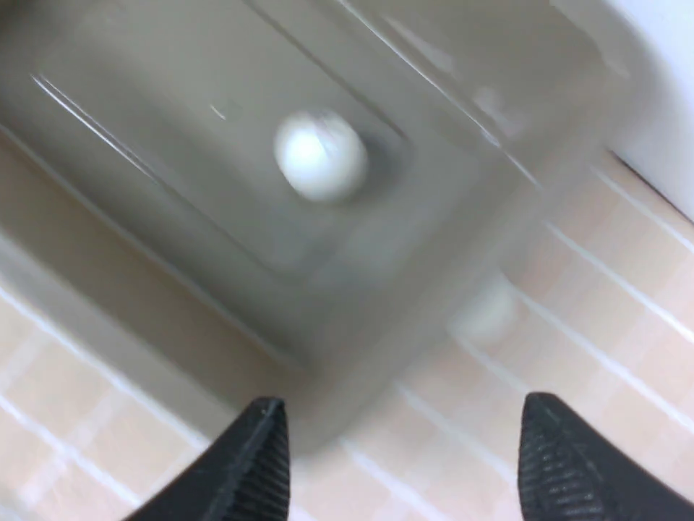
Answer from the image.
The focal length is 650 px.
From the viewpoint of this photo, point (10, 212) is 9.8 inches away.
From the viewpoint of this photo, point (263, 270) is 12.9 inches away.
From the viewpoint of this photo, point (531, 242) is 13.3 inches away.
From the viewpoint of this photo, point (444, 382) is 12.9 inches away.
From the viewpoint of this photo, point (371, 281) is 13.0 inches away.
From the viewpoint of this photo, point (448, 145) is 13.4 inches away.
